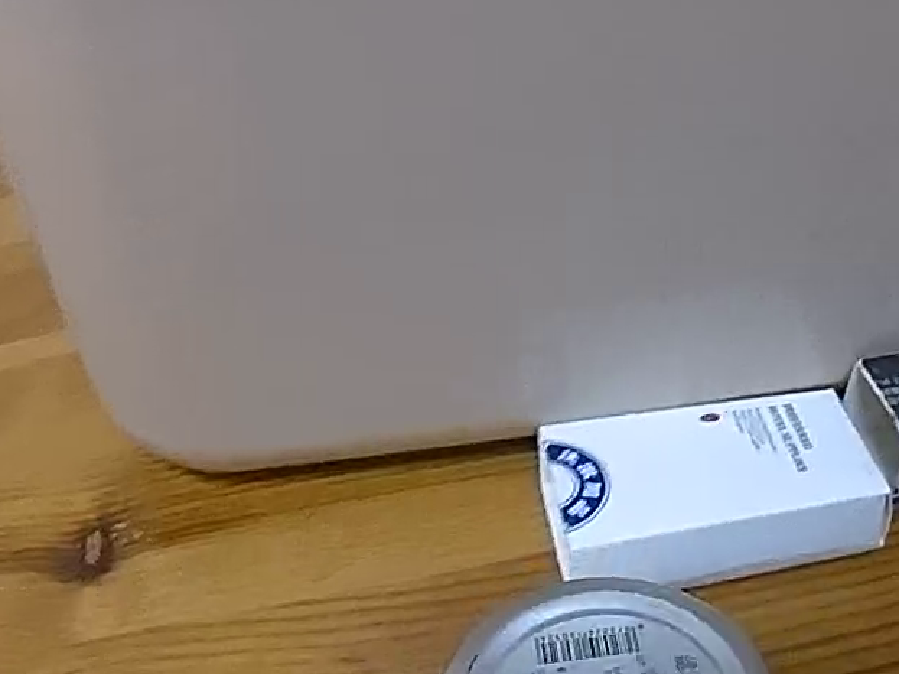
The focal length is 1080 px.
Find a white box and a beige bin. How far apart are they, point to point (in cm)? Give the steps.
White box: pixel (759, 484), depth: about 19.1 cm
Beige bin: pixel (432, 80), depth: about 14.1 cm
Gap across the image: about 7.6 cm
Depth gap = 19.1 - 14.1 = 5.0 cm
Straight-line distance = sqrt(gap across the image^2 + depth gap^2) = sqrt(7.6^2 + 5.0^2) = 9.1 cm
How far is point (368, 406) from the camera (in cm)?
18.9
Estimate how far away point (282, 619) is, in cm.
18.6
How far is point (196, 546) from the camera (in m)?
0.198
